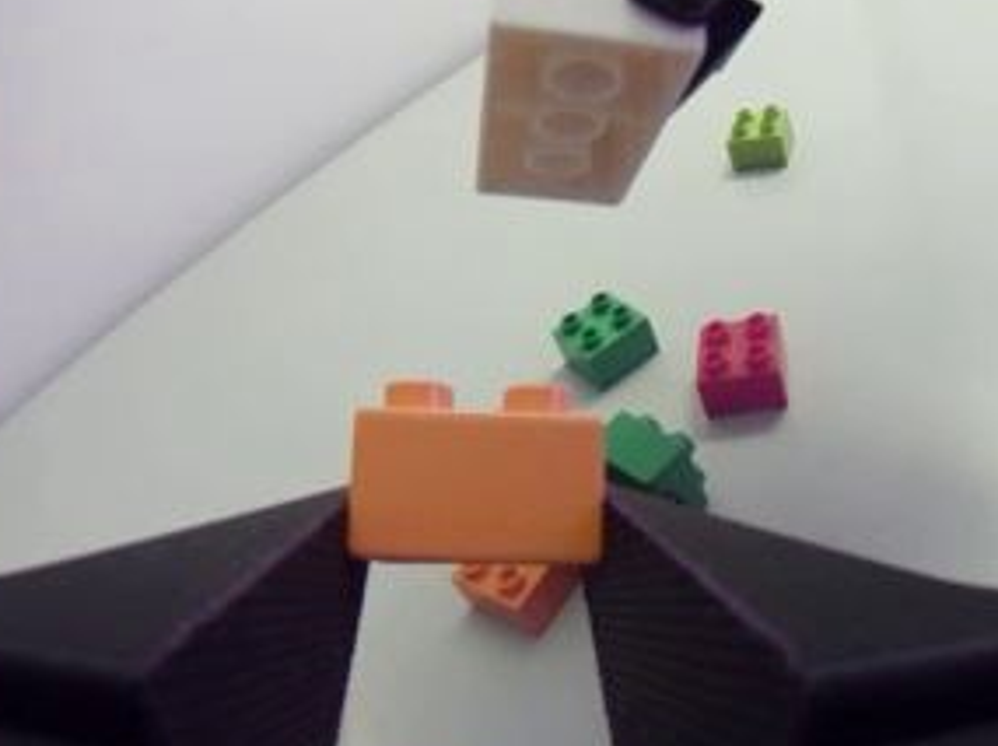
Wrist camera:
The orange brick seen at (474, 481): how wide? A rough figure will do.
19mm
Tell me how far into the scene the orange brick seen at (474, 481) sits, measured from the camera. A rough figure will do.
105mm
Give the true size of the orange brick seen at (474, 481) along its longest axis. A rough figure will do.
34mm
